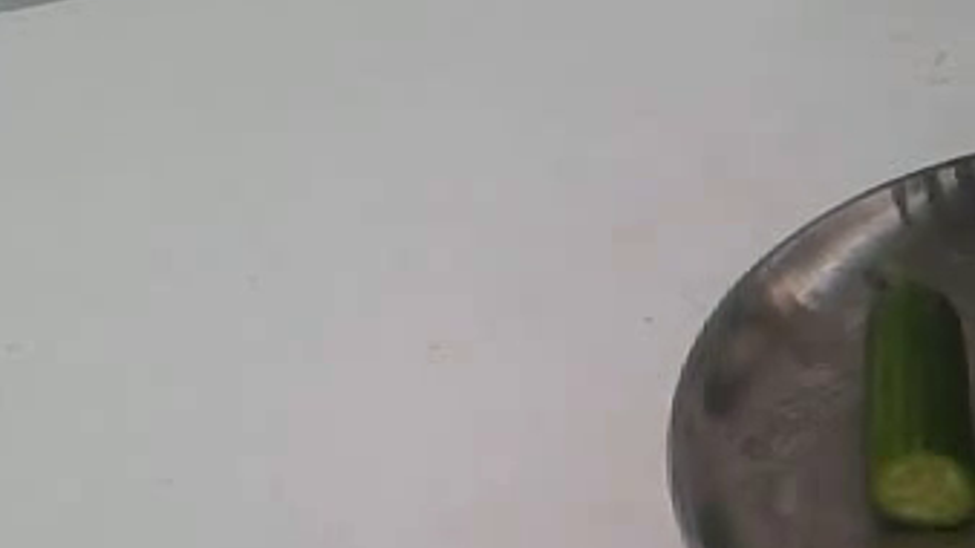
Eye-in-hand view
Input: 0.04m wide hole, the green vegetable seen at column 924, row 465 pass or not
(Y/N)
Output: Y
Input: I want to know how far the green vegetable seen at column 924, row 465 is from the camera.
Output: Its depth is about 0.32m.
